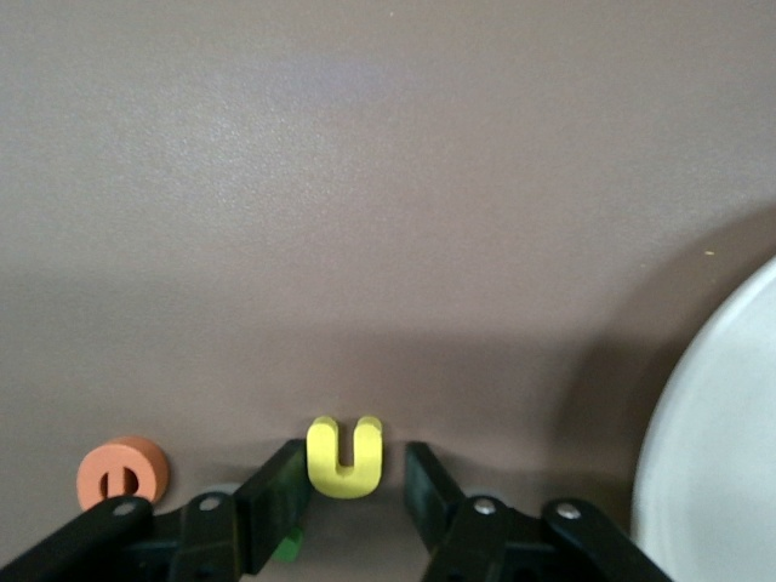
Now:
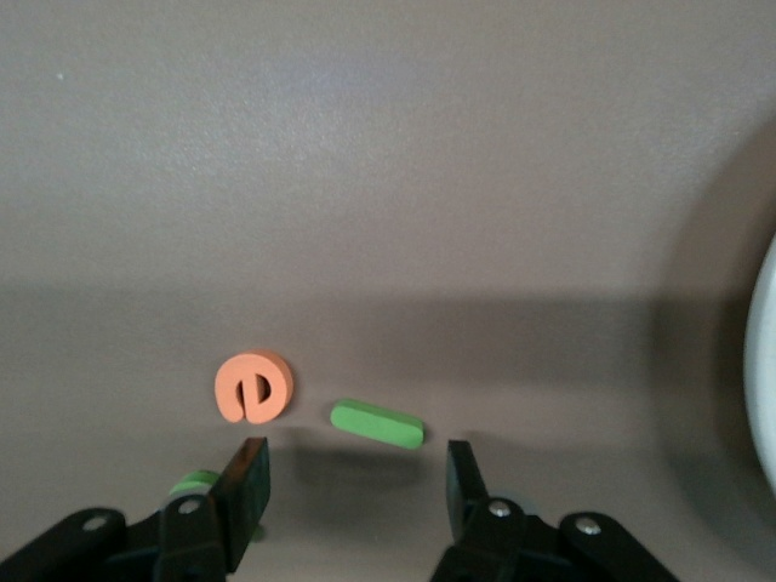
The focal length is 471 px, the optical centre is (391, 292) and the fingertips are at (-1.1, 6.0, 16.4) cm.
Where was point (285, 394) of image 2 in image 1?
[155, 487]
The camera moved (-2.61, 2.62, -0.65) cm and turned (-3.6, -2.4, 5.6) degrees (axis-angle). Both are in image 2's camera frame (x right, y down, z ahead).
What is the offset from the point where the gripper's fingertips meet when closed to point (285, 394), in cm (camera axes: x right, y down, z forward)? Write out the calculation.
Match in image 1: (155, 487)
Lens distortion: small
Corrected for the turn = (155, 487) rotated by (3.6, 2.4, -5.6) degrees = (202, 470)
Parallax in x = 202 - 285 = -83 px
Pixels from centre = 202 - 391 = -189 px
Depth = (focal length * move right - pixels from centre * move ahead) / parallax = (471 * (-2.61) - (-189) * (-0.65)) / (-83) = (-1229.31 - 122.85) / (-83) = -1352.16 / (-83) = 16.3 cm
Right of the camera = (x - centre x) * depth / focal length = (285 - 391) * 16.3 / 471 = -3.7 cm
Down from the camera = (y - centre y) * depth / focal length = (394 - 292) * 16.3 / 471 = 3.5 cm
Offset = (right, down, depth) - fingertips = (-3.7, 3.5, 16.3) - (-1.1, 6.0, 16.4) = (-2.6, -2.5, -0.1) cm
Between the fingers? no
